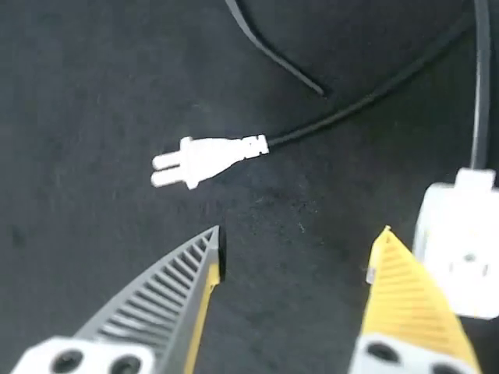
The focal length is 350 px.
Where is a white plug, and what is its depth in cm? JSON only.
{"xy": [201, 159], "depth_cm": 17.1}
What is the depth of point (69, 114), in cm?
18.7
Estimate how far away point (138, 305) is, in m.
0.089
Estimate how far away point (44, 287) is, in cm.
20.6
